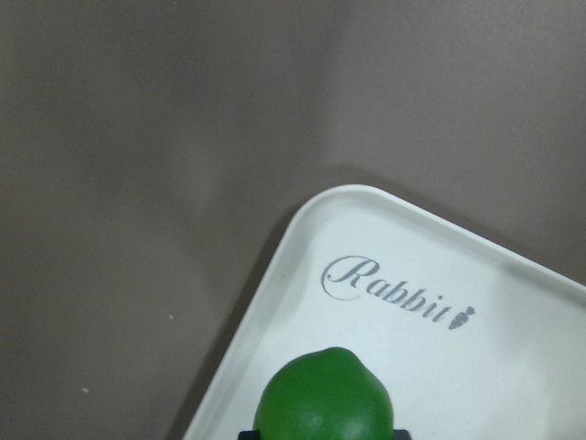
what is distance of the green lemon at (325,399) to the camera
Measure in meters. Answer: Estimated at 0.145 m.
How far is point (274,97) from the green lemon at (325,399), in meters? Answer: Roughly 0.140 m.
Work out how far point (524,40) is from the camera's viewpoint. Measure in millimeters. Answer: The camera is 214 mm from point (524,40).
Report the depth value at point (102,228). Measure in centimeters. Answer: Around 21.8 cm.
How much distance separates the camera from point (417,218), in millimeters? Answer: About 220 mm from the camera.
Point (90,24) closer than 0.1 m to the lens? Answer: no
